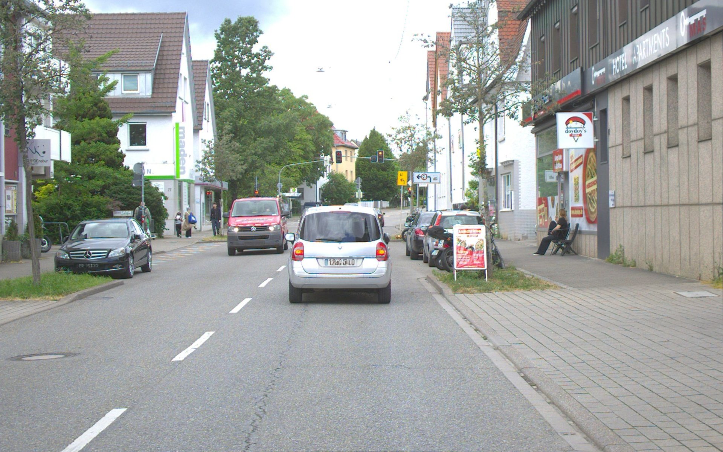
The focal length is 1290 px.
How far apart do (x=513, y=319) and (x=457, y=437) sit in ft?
30.2

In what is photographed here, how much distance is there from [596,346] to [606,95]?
19.2 m

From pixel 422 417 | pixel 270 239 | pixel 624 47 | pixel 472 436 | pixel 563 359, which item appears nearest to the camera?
pixel 472 436

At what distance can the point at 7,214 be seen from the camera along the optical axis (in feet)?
118

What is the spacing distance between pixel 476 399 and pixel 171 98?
61.7 meters

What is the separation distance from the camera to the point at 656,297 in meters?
20.5

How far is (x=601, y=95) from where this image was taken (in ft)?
107

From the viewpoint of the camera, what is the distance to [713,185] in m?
22.6

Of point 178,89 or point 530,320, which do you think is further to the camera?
point 178,89

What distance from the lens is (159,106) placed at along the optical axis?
231 feet

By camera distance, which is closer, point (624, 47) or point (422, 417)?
point (422, 417)

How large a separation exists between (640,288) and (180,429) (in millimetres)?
15082

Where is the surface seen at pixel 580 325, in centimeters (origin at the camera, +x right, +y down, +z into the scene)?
(288, 134, 1676)

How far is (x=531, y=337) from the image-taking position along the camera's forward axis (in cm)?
1545

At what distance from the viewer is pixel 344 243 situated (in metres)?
19.9

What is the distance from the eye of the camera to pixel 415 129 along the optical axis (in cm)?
5850

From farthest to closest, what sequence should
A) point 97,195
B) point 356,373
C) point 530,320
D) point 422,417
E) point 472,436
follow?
point 97,195 → point 530,320 → point 356,373 → point 422,417 → point 472,436

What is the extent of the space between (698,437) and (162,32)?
223ft

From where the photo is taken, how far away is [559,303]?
2022 cm

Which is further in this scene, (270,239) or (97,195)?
(97,195)

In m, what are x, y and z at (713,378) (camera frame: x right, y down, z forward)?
(3.10, 1.37, 11.30)

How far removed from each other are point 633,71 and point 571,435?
20.0 metres

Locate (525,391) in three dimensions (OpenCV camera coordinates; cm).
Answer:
(144, 147, 1121)
